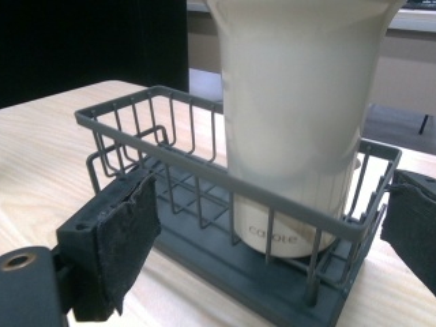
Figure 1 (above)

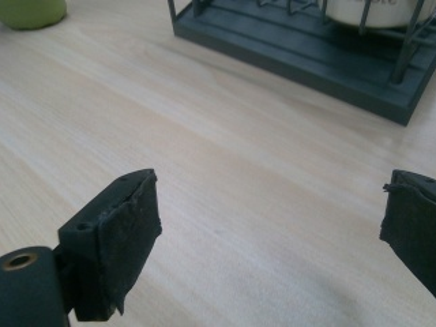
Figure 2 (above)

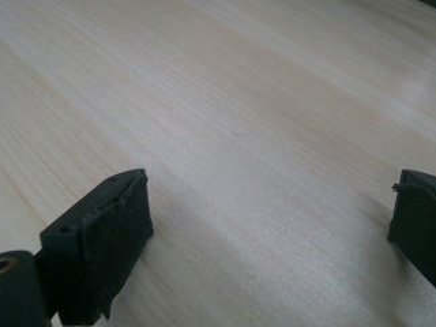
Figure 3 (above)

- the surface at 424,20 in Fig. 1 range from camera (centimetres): 114.2
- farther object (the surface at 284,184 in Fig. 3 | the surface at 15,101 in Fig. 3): surface at 15,101 in Fig. 3
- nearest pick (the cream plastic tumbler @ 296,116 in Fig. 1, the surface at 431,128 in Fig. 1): cream plastic tumbler @ 296,116 in Fig. 1
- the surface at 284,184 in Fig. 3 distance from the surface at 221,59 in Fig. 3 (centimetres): 7.0
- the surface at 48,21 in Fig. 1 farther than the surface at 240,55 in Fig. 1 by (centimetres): 79.3
